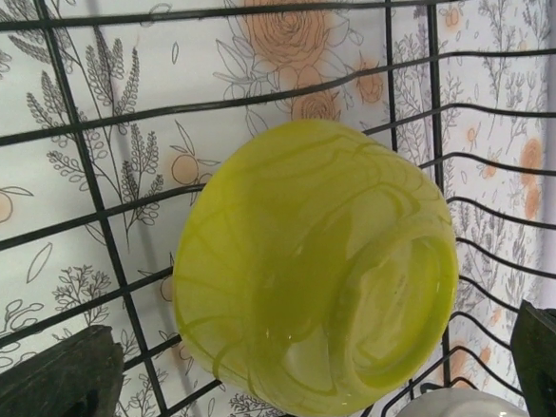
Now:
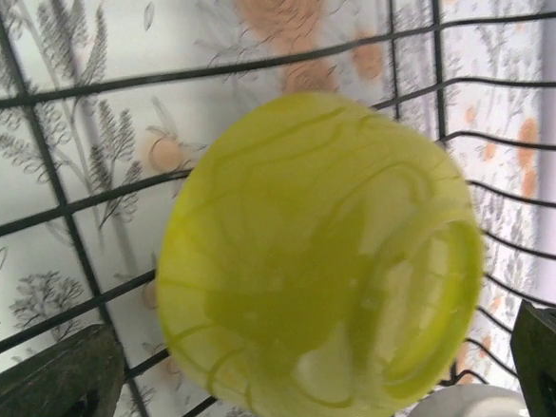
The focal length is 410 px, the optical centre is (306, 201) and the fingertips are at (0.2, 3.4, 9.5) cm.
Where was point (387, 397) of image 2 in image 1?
[364, 385]
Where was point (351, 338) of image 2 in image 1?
[330, 331]
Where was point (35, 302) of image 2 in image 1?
[72, 290]
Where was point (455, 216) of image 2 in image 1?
[433, 230]
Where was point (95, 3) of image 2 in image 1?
[131, 43]
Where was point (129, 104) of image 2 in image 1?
[156, 126]
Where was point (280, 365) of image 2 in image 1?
[272, 353]
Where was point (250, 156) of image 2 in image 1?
[254, 175]
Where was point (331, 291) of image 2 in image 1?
[315, 289]
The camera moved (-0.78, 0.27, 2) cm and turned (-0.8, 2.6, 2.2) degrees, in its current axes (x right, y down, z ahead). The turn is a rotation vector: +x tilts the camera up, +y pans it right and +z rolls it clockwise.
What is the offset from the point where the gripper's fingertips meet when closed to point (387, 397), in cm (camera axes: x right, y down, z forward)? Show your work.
In image 1: (364, 385)
Lens distortion: small
Corrected for the turn = (364, 385) rotated by (0.8, -2.6, -2.2) degrees = (352, 375)
Shift in x = 352 - 387 = -35 px
Pixels from centre = 352 - 306 = 46 px
Depth = (focal length × move right - pixels from centre × move ahead) / shift = (410 × (-0.78) - 46 × 2) / (-35) = (-319.8 - 92) / (-35) = -411.8 / (-35) = 11.8 cm
Right of the camera = (x - centre x) × depth / focal length = (387 - 306) × 11.8 / 410 = 2.3 cm
Down from the camera = (y - centre y) × depth / focal length = (397 - 201) × 11.8 / 410 = 5.6 cm
Offset = (right, down, depth) - fingertips = (2.3, 5.6, 11.8) - (0.2, 3.4, 9.5) = (2.1, 2.2, 2.3) cm
Between the fingers? no
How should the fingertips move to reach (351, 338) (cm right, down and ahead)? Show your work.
In image 1: (330, 331)
Lens distortion: small
Corrected for the turn = (330, 331) rotated by (0.8, -2.6, -2.2) degrees = (316, 324)
Shift in x = 316 - 351 = -35 px
Pixels from centre = 316 - 306 = 10 px
Depth = (focal length × move right - pixels from centre × move ahead) / shift = (410 × (-0.78) - 10 × 2) / (-35) = (-319.8 - 20) / (-35) = -339.8 / (-35) = 9.7 cm
Right of the camera = (x - centre x) × depth / focal length = (351 - 306) × 9.7 / 410 = 1.1 cm
Down from the camera = (y - centre y) × depth / focal length = (338 - 201) × 9.7 / 410 = 3.2 cm
Offset = (right, down, depth) - fingertips = (1.1, 3.2, 9.7) - (0.2, 3.4, 9.5) = (0.9, -0.2, 0.2) cm
Between the fingers? yes
